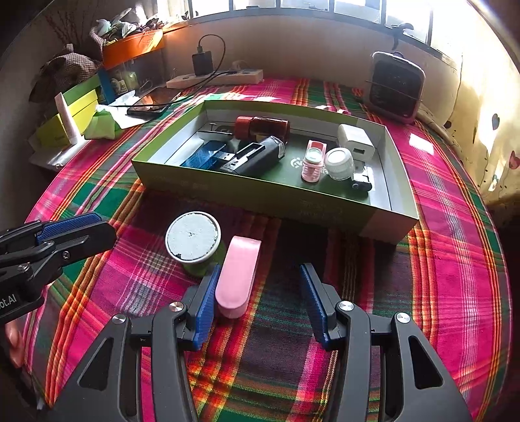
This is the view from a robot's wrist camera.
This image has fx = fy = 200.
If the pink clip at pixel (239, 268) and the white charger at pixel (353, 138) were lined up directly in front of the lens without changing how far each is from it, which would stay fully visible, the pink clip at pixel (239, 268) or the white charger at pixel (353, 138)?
the pink clip
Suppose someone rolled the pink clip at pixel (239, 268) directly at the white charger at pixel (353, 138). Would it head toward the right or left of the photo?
right
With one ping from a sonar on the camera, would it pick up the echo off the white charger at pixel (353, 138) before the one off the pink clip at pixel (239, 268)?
no
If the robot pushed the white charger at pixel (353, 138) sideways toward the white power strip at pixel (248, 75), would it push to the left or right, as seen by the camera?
left
